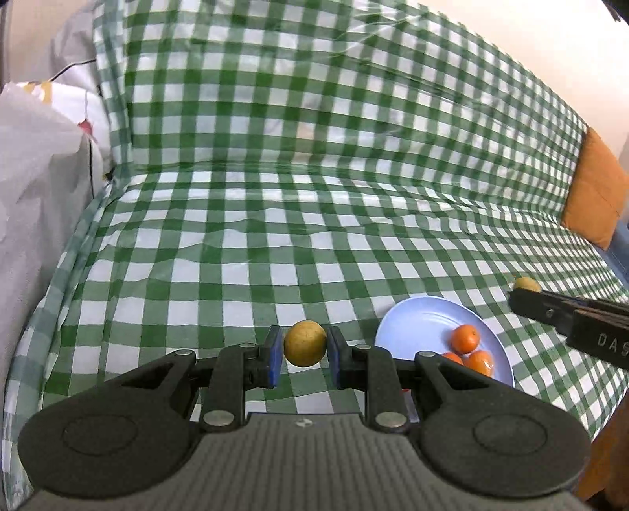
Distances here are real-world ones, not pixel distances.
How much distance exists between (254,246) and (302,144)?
9.74 inches

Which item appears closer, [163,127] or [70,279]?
[70,279]

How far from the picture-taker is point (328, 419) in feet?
0.20

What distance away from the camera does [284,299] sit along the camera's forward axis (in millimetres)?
343

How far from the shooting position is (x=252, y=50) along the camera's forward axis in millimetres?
396

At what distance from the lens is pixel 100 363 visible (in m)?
0.22

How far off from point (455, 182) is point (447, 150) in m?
0.09

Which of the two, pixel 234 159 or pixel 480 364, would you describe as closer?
pixel 480 364

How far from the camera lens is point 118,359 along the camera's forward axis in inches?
9.08

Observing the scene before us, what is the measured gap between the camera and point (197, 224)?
394 mm

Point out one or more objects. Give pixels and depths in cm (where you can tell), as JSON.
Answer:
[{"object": "orange cushion", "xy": [597, 192]}, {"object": "small round yellow-brown fruit", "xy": [305, 343], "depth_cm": 12.8}, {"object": "pale blue plate", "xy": [416, 326], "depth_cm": 34.1}, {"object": "grey-white bag", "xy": [35, 189]}]

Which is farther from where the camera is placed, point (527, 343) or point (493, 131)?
point (493, 131)

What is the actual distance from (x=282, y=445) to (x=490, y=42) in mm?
852

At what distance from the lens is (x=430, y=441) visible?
0.161 ft

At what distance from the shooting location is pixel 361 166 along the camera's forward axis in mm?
578

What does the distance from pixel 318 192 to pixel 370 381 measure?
0.46 m

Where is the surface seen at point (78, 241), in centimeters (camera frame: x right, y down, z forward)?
(-29.3, -2.7, 28.9)

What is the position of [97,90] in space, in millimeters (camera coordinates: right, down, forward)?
(-349, -287, 329)
